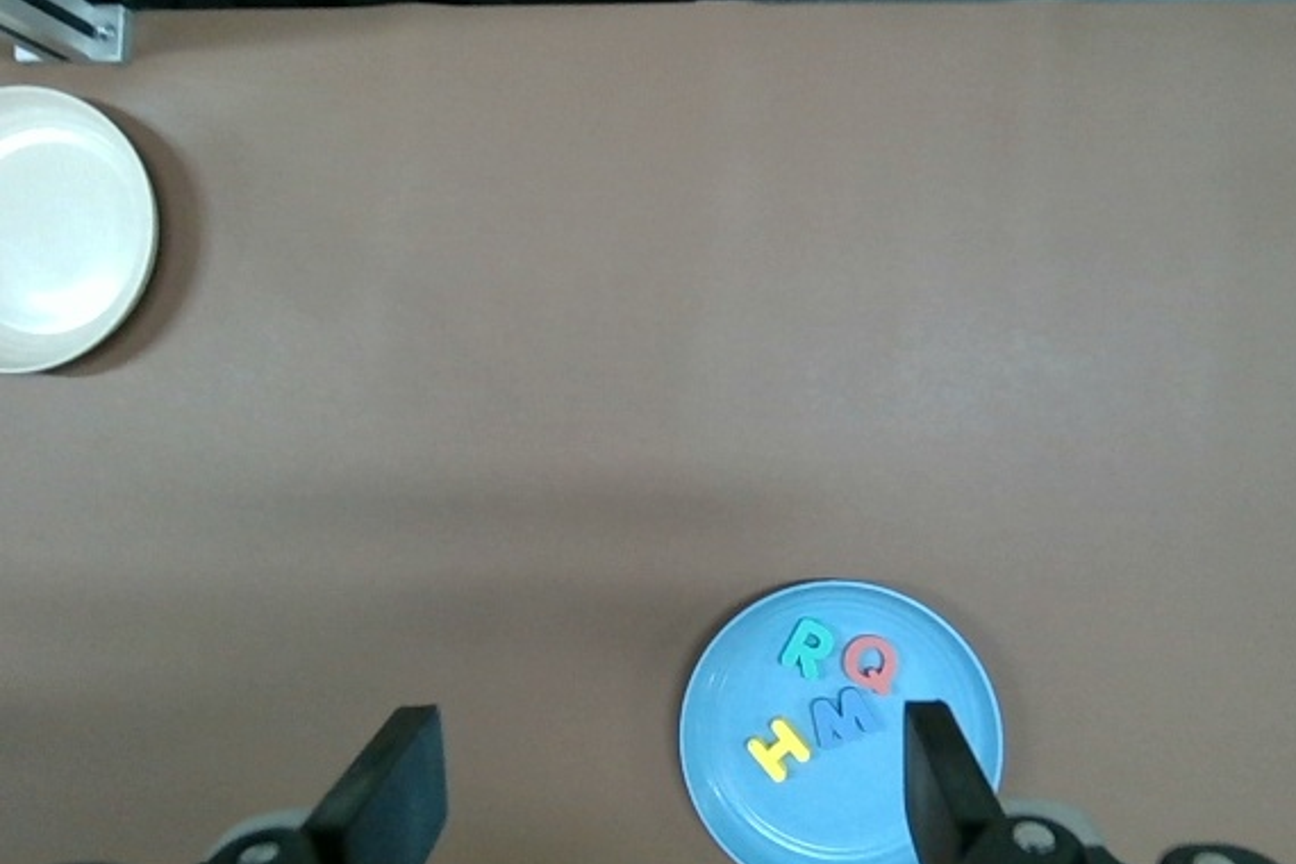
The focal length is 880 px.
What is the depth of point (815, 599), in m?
0.554
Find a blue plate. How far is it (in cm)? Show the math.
Location: (806, 680)
Opposite edges: (739, 862), (932, 612)
Size in pixels = √((932 − 739)² + (862 − 612)²) = 316 px
True size ≈ 19.8 cm
Depth = focal length × true size / size in pixels = 880 × 19.8 / 316 = 55.1 cm
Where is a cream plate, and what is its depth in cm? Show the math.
Location: (78, 205)
Opposite edges: (79, 101), (79, 355)
Size in pixels = 355 − 101 = 254 px
True size ≈ 17.7 cm
Depth = focal length × true size / size in pixels = 880 × 17.7 / 254 = 61.3 cm
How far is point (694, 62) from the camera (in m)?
0.589
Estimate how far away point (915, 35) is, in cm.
57.8
